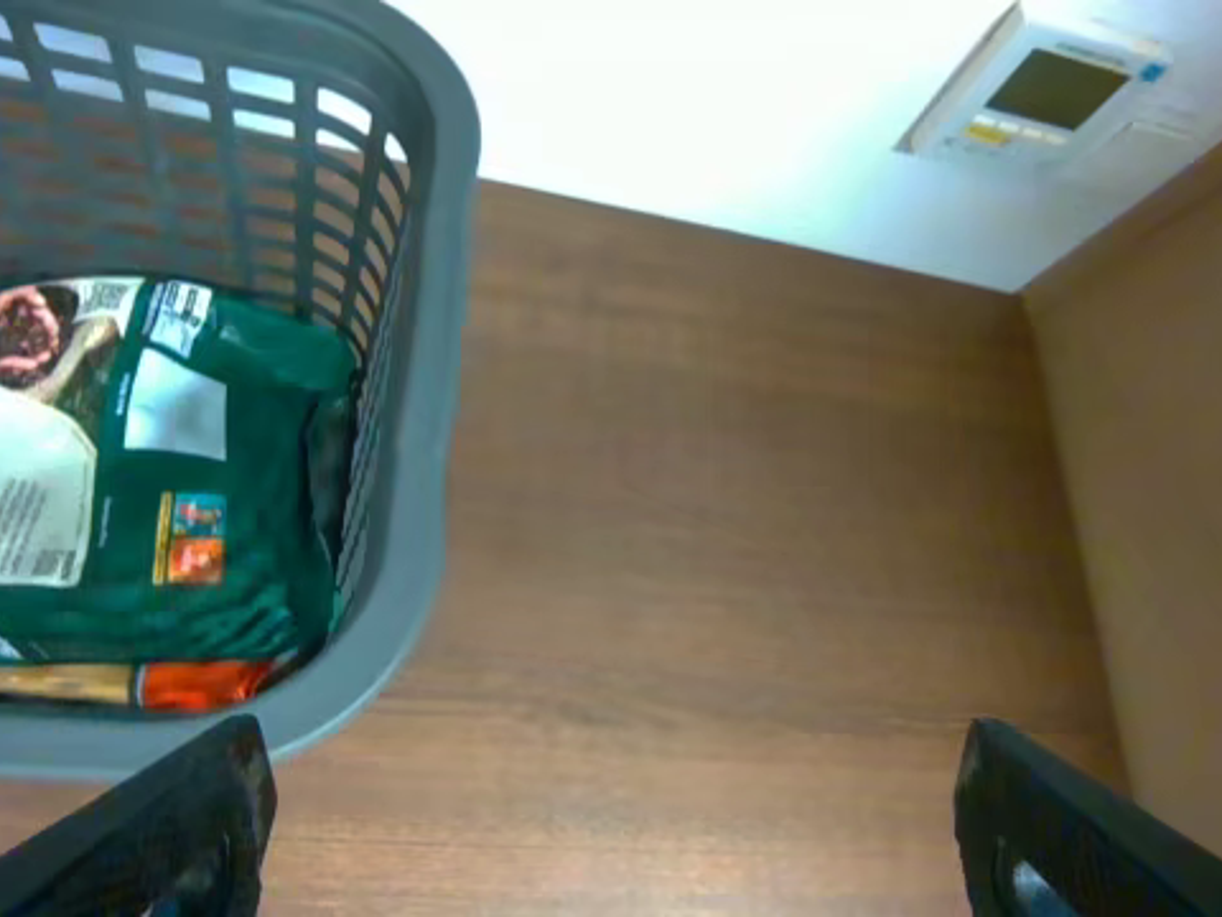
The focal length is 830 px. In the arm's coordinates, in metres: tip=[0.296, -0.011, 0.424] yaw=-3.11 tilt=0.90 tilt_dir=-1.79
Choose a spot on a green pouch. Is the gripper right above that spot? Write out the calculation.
Green pouch: at (67, 520)
Spot straight below the gripper: (391, 819)
Gap right in the image ≈ -0.164 m
Gap up in the image ≈ 0.119 m
Image right, in the arm's axes = (cos(yaw), sin(yaw)) = (cos(-3.11), sin(-3.11)) = (-1.000, -0.032)
Image up, in the arm's axes = (-sin(yaw), cos(yaw)) = (0.032, -1.000)
Move = gap right × image right + gap up × image up = -0.164 × (-1.000, -0.032) + 0.119 × (0.032, -1.000) = (0.168, -0.114) m
Target = tip + move = (0.296, -0.011) + (0.168, -0.114) = (0.464, -0.125) m
Distance to move = √(0.168² + (-0.114)²) = 0.203 m
Lined up (within 0.02 m)? 0.203 ≥ 0.02, so no
